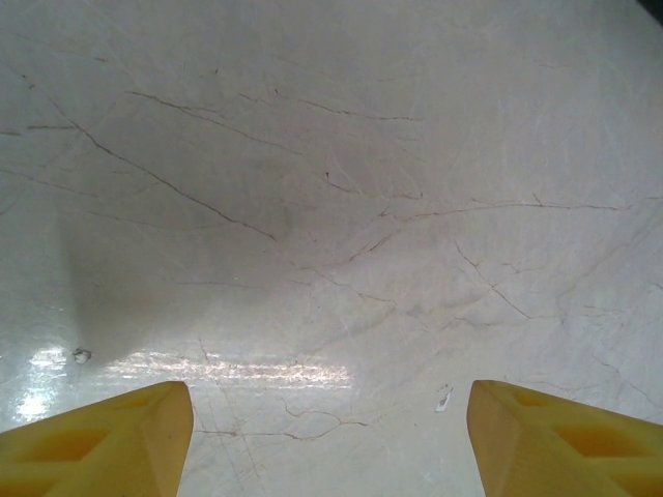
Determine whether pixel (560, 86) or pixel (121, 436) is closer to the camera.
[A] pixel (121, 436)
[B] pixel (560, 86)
A
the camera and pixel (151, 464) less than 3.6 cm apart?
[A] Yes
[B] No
B
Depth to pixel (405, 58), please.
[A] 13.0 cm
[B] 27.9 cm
A
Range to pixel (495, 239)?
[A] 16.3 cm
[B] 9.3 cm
A
